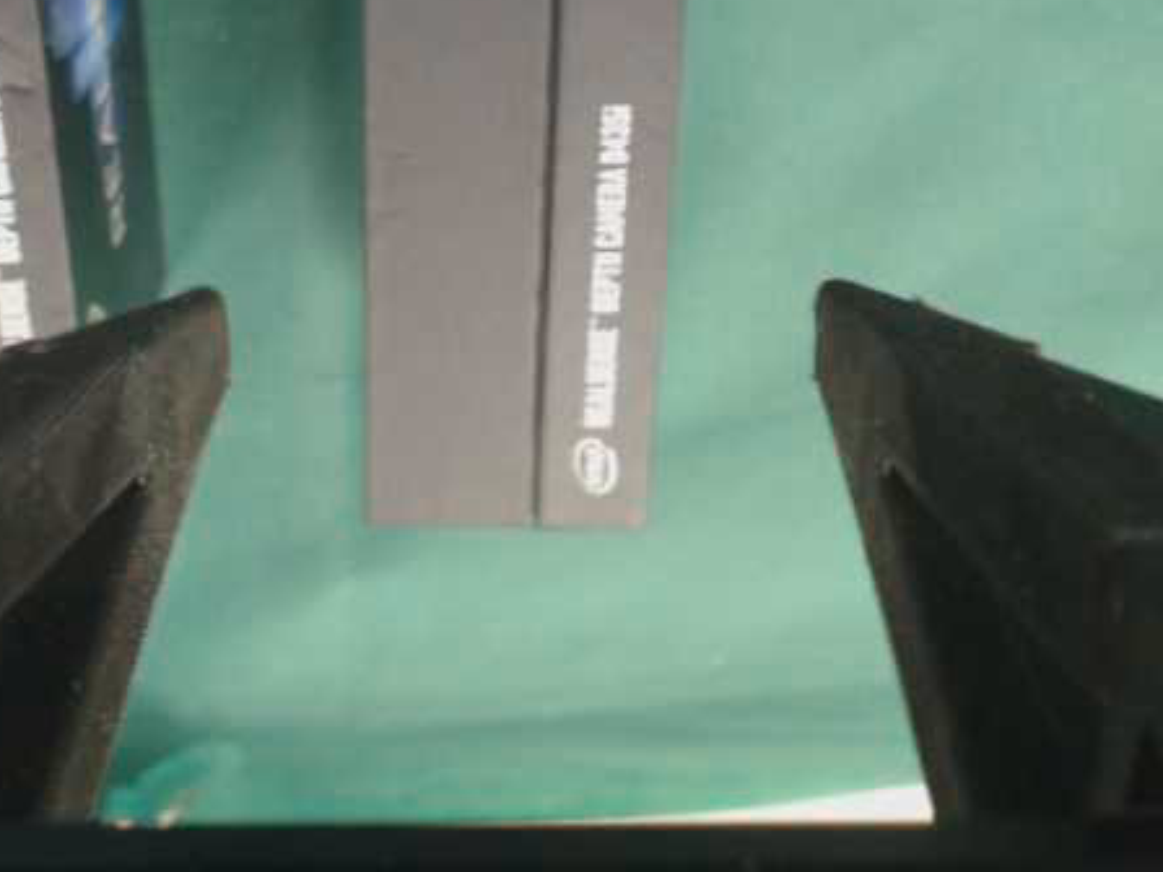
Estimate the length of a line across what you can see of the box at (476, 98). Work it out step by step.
Physical size ≈ 3.0 cm
Opposite edges: (364, 98), (549, 98)
Size in the image = 549 - 364 = 185 px
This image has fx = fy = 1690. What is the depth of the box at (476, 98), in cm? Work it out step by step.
Distance = focal length × physical size / size in the image = 1690 × 3.0 / 185 = 27.4 cm
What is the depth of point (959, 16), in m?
0.369
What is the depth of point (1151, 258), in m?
0.393
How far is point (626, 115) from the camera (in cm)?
27.9
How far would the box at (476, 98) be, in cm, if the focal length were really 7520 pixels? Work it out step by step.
Distance = focal length × physical size / size in the image = 7520 × 3.0 / 185 = 121.9 cm
